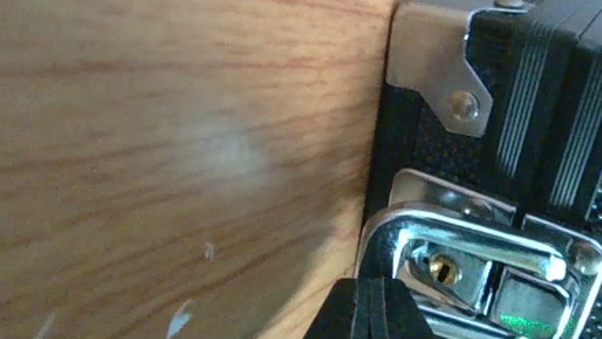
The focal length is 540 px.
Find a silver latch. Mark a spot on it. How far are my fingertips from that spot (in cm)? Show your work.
Where the fingertips would meet: at (370, 310), depth ≈ 9.5 cm
Silver latch: at (501, 288), depth ≈ 9.8 cm
Forward = object depth − fingertip depth = 9.8 − 9.5 = 0.3 cm
Right of the fingertips ≈ 2.4 cm
Down from the fingertips ≈ -0.3 cm
Total distance = √(forward² + right² + down²) = √(0.3² + 2.4² + (-0.3)²) = 2.4 cm
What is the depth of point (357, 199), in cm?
11.1
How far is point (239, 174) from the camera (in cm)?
7.1
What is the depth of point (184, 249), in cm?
6.5
